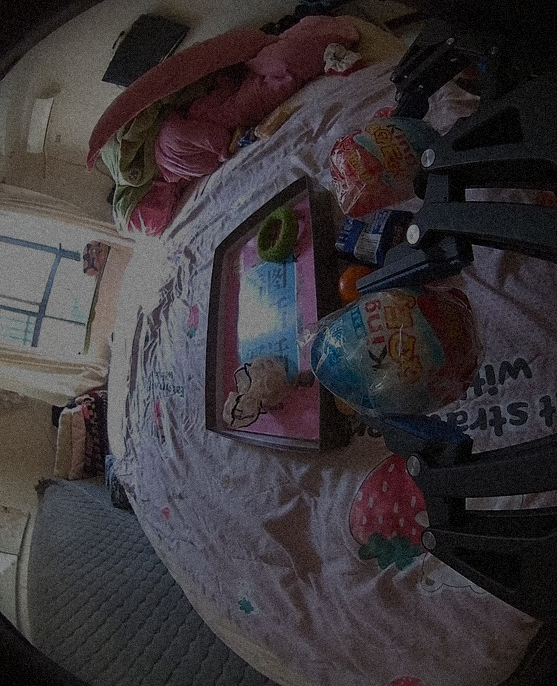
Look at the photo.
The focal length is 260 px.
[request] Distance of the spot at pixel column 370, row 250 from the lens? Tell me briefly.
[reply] I'd estimate 0.213 meters.
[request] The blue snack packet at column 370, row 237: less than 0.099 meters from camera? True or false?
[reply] false
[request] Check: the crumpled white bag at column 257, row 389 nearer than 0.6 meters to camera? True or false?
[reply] true
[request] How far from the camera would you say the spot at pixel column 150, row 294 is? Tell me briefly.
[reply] Depth: 0.788 meters.
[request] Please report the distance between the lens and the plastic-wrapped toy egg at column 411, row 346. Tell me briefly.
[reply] Approximately 0.079 meters.
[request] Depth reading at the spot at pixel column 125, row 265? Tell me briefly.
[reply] Roughly 2.499 meters.
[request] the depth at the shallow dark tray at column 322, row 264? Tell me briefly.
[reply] Close to 0.247 meters.
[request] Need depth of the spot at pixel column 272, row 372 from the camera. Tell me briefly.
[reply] Somewhere near 0.254 meters.
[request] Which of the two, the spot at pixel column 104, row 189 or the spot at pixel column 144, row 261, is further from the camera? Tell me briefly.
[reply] The spot at pixel column 104, row 189.
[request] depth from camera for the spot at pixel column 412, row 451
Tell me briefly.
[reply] Its depth is about 0.078 meters.
